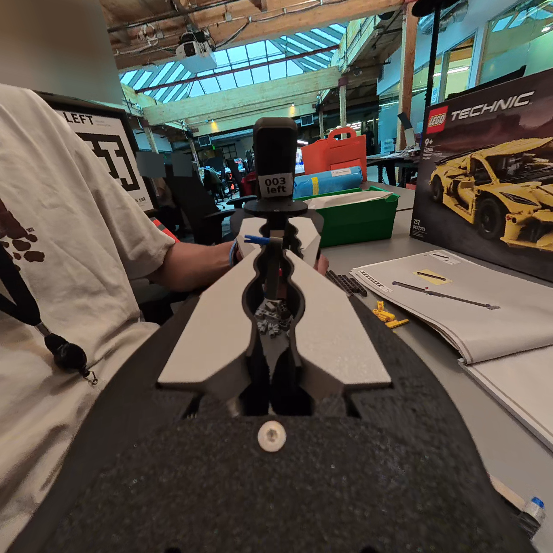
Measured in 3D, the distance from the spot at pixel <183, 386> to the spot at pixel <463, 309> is 14 in.
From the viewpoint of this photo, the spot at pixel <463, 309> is 11 in away.
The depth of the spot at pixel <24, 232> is 10 in.
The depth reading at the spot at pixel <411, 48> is 155 in.
